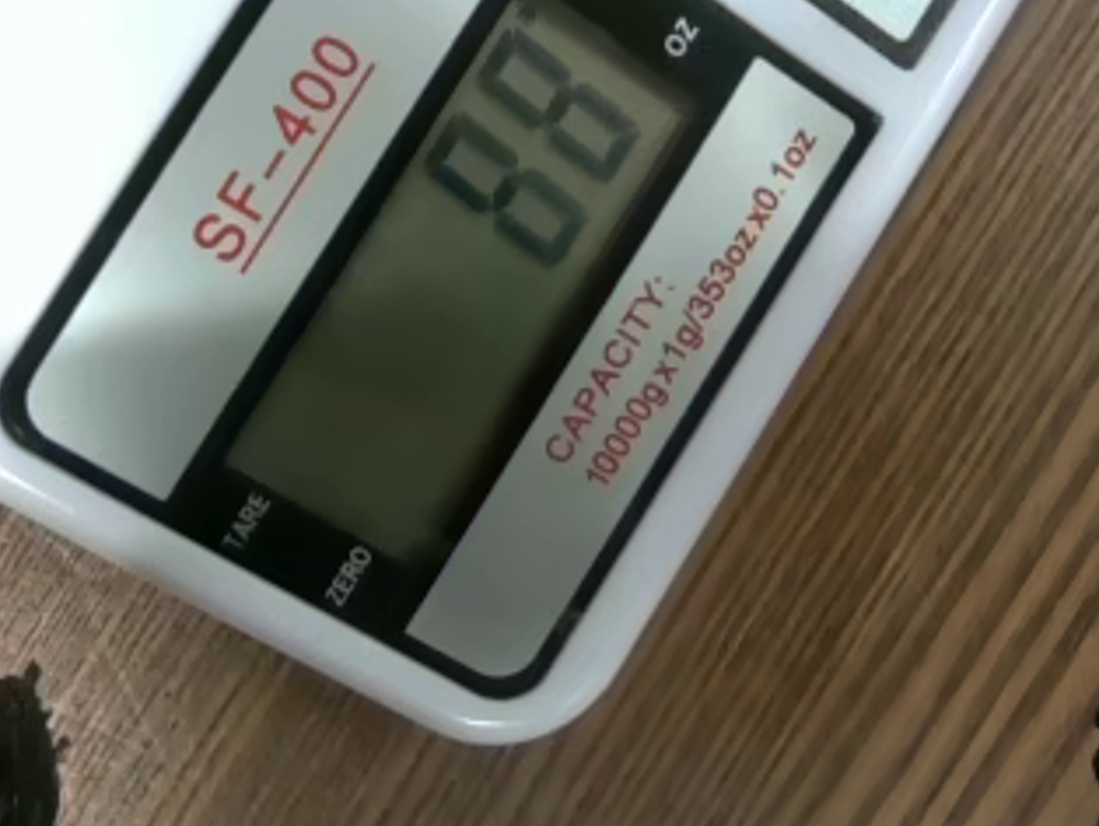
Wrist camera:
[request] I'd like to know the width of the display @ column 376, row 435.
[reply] 0.021 meters.
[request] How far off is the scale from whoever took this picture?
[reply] 0.101 meters.
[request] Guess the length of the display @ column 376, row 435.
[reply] 0.051 meters.
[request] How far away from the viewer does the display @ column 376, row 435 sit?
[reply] 0.104 meters.
